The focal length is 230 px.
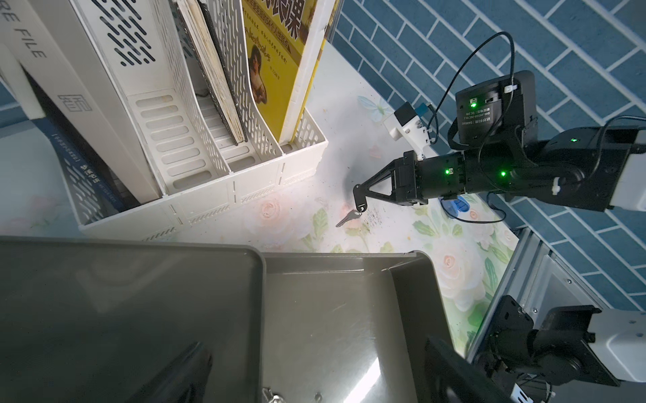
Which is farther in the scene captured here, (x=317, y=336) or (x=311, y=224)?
(x=311, y=224)

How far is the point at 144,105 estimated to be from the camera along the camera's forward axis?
392 millimetres

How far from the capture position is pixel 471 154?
292mm

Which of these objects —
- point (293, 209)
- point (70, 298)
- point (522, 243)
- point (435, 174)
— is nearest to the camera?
point (70, 298)

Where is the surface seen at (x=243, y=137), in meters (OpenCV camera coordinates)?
(-0.132, -0.133, 0.413)

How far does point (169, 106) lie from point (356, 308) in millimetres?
446

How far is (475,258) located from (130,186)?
59.6 centimetres

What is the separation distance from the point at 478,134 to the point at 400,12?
426mm

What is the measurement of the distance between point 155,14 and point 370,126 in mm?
423

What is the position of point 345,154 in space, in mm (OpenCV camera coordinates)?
(63, -122, 485)

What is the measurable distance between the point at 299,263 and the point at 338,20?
2.312ft

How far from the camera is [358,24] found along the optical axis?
0.593m

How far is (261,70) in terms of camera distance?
14.28 inches

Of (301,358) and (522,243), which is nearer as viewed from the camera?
(301,358)

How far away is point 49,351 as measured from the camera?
104 mm

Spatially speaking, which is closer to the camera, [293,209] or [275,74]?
[275,74]

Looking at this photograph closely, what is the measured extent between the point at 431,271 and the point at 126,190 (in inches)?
13.07

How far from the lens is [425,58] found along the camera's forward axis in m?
0.530

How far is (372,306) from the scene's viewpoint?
22.3 centimetres

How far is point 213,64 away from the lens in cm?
27.7

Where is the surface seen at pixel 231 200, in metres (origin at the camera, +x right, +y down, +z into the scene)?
(-0.130, -0.021, 0.347)

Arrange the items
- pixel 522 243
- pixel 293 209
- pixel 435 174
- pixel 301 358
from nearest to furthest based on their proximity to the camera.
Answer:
1. pixel 301 358
2. pixel 435 174
3. pixel 293 209
4. pixel 522 243

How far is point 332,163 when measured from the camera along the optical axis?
466mm
